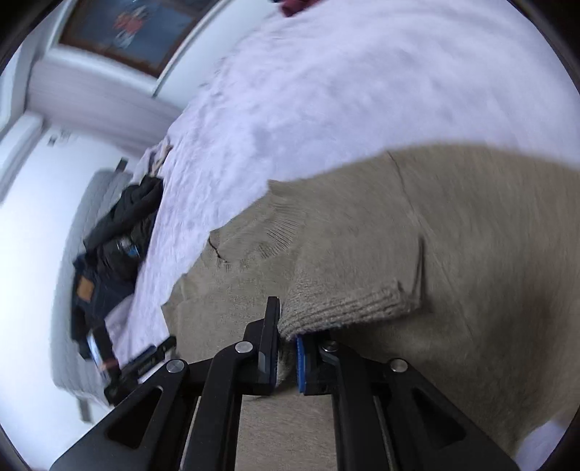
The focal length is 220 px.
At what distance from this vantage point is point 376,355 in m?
0.114

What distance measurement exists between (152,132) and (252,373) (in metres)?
2.166

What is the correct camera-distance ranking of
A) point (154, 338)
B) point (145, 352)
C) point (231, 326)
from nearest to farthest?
point (231, 326) < point (145, 352) < point (154, 338)

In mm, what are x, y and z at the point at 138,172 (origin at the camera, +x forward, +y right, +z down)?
(1081, -881, -451)

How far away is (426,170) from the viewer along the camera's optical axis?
113mm

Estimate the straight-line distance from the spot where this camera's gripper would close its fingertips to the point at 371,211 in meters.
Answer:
0.083

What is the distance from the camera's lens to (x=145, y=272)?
2.076ft

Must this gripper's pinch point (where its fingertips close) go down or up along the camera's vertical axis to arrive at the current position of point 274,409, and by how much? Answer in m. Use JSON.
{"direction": "down", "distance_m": 0.098}

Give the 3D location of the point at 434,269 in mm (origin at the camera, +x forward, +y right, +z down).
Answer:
(102, 83, 13)

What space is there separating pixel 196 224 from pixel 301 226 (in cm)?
25.1

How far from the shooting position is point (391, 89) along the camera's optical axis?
14.0 cm

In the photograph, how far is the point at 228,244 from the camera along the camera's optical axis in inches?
9.98

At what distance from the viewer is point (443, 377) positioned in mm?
79

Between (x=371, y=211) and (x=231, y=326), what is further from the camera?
(x=231, y=326)

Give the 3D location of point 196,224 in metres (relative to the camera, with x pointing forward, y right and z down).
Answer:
(0.366, -0.154, -0.040)

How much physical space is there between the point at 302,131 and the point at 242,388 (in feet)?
0.726

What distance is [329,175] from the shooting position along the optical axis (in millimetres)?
168

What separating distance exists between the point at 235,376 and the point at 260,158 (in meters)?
0.236

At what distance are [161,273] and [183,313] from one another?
21.3 cm

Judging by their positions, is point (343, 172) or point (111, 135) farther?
point (111, 135)

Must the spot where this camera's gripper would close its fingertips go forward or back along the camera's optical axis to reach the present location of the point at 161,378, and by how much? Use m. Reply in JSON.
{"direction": "back", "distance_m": 0.071}

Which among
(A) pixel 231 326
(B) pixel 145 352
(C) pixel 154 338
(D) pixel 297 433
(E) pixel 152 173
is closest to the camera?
(D) pixel 297 433

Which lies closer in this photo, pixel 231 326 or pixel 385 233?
pixel 385 233

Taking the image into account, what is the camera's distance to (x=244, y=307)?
0.191 m

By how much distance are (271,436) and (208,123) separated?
0.672 metres

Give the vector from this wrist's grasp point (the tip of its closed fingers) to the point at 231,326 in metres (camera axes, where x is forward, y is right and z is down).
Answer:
(0.064, -0.050, 0.038)

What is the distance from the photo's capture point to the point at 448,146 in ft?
0.338
